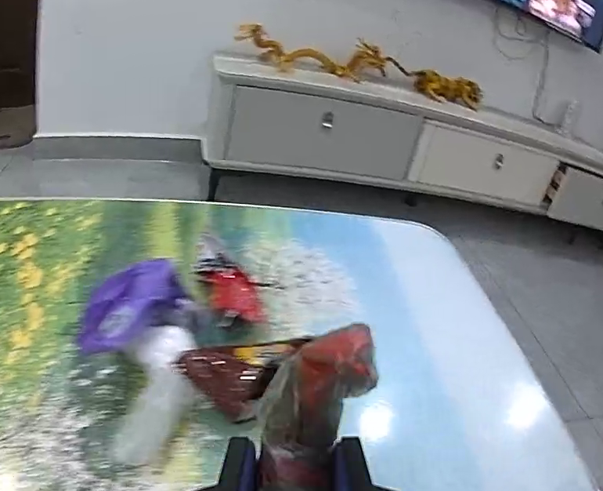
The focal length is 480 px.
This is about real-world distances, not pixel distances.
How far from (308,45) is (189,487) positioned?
1.530 m

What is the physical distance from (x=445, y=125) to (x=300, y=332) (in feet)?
4.246

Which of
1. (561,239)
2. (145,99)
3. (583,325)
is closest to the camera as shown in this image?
(583,325)

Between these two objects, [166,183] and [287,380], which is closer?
[287,380]

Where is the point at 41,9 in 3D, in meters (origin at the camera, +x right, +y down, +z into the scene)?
(-0.824, -0.806, 1.266)

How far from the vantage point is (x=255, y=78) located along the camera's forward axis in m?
1.267

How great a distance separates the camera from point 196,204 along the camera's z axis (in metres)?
0.465

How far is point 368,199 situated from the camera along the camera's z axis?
1.676 meters

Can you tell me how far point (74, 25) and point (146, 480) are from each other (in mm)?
1542

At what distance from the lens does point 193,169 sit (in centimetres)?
162.0

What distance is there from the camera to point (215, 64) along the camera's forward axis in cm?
131.1

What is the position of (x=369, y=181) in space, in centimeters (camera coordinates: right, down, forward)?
(21.5, -20.7, 152.8)

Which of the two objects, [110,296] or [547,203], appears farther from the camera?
[547,203]

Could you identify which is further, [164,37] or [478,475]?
[164,37]

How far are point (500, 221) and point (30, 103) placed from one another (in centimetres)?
213.2

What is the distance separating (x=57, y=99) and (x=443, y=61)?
1358mm

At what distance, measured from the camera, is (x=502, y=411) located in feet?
1.025

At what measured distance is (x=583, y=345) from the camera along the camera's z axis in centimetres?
124.7

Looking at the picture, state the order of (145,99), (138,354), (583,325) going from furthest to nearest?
(145,99) > (583,325) > (138,354)

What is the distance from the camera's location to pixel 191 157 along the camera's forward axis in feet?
5.428

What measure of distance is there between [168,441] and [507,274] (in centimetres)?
145.4

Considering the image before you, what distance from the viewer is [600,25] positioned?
60.23 inches

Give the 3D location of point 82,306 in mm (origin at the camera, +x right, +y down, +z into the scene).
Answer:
(-156, 39, 317)
